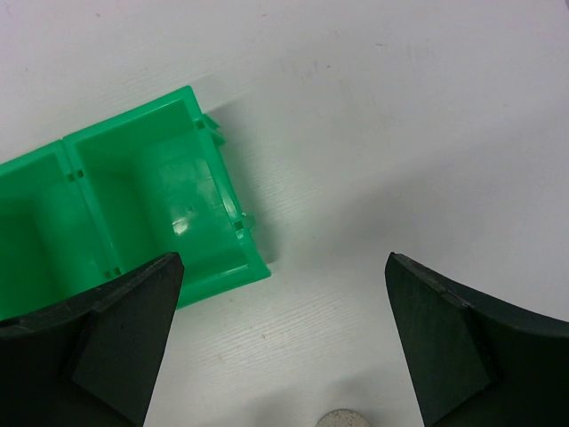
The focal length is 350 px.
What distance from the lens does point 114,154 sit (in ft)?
1.112

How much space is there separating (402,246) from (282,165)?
0.147 metres

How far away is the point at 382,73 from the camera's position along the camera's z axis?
0.350m

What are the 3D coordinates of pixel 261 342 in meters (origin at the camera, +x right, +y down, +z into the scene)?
(-0.021, 0.136, 0.367)

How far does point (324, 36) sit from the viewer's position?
354 mm

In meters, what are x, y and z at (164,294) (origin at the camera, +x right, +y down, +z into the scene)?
(-0.043, 0.030, 0.130)

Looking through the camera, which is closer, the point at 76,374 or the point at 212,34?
the point at 76,374

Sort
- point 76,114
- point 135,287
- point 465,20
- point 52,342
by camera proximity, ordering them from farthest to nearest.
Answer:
point 76,114 → point 465,20 → point 135,287 → point 52,342

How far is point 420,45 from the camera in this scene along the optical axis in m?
0.347

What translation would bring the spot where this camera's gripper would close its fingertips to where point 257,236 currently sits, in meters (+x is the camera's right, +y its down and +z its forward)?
(-0.025, 0.004, 0.215)

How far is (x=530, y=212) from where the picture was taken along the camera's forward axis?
34.3 centimetres

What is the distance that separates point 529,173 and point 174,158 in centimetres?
35.8

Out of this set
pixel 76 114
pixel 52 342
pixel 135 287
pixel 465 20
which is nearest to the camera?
pixel 52 342

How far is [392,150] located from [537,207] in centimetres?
15.3

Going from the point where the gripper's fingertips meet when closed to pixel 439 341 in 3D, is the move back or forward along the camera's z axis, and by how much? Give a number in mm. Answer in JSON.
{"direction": "back", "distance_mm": 53}

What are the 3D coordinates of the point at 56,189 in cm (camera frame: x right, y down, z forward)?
(-24.3, -2.4, 37.4)

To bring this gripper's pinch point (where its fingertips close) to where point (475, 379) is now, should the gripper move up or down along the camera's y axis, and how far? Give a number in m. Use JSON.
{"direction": "down", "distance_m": 0.017}

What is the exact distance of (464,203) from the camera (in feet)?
1.139

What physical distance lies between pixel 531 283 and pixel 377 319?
15.6cm

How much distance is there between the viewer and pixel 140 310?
110 millimetres

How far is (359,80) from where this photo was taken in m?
0.352

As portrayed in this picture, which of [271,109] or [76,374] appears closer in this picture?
[76,374]

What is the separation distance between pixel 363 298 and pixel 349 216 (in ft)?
0.278

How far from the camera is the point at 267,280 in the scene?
0.365 meters

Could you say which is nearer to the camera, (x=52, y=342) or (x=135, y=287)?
(x=52, y=342)

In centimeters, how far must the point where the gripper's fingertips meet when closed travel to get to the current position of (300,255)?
21.4

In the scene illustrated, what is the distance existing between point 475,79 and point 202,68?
0.906 ft
